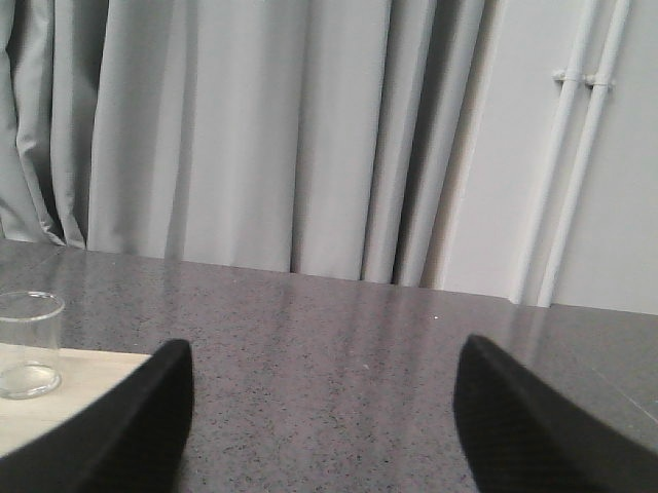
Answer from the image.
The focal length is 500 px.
Q: Where does the wide cup at (31, 313) sit laterally compared with the fingertips (centimetres)? No need to be exact. Number only. Use signs: + is right.
A: -21
Q: How far should the end effector advance along its axis to be level with the wide cup at (31, 313) (centimetres)? No need to be exact. Number only.
A: 22
